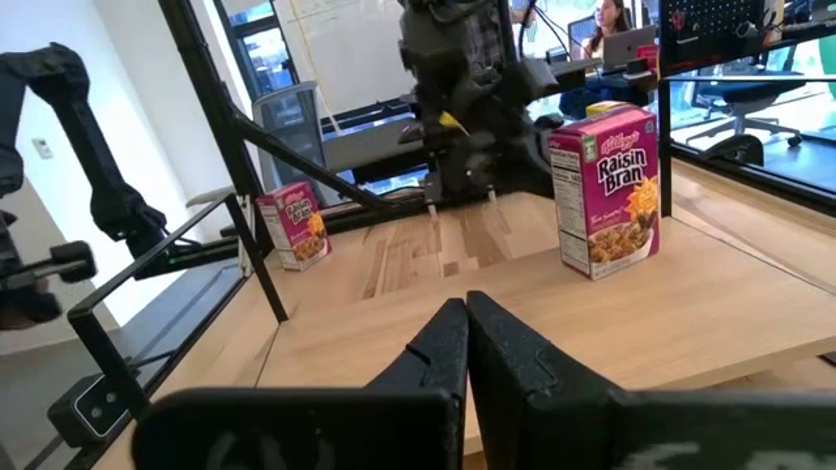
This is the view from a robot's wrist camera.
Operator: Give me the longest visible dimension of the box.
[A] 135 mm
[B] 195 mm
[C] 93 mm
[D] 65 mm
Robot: [A] 135 mm
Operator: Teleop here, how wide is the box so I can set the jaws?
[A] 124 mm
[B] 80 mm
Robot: [B] 80 mm
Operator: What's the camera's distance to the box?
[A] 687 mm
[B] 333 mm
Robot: [B] 333 mm
